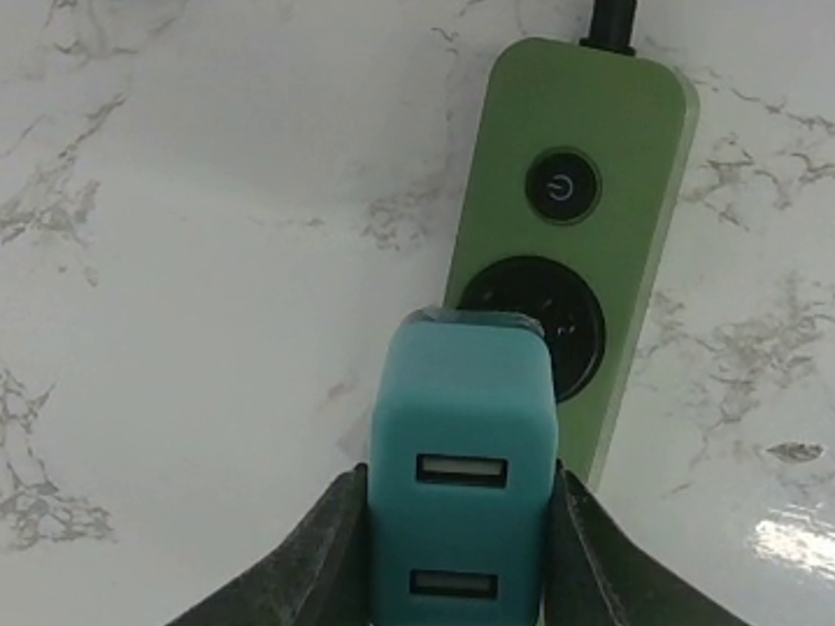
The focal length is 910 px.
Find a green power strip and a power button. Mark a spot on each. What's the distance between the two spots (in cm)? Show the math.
Green power strip: pixel (584, 129), depth ≈ 20.3 cm
Power button: pixel (564, 178), depth ≈ 20.6 cm
Gap in the image plane ≈ 1.1 cm
Depth gap = 20.6 − 20.3 = 0.3 cm
Straight-line distance = √(gap in the image plane² + depth gap²) = √(1.1² + 0.3²) = 1.1 cm
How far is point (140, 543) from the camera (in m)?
0.308
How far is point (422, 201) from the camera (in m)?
0.250
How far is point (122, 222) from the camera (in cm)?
28.2
